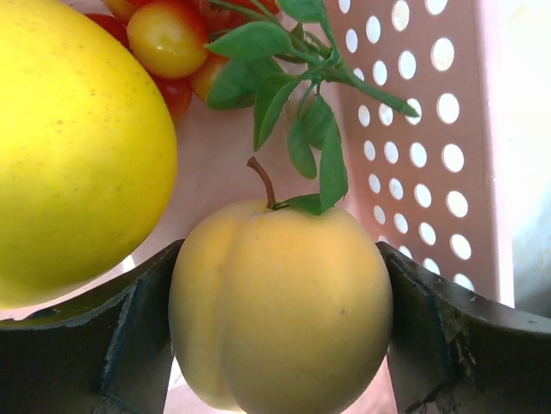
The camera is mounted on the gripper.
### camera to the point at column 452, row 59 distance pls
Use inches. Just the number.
3.5

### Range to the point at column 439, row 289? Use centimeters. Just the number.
9.1

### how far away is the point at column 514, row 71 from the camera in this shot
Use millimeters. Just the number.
178

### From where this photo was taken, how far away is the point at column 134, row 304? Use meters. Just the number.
0.093

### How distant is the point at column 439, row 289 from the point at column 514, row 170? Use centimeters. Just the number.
14.4

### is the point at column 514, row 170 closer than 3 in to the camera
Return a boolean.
False

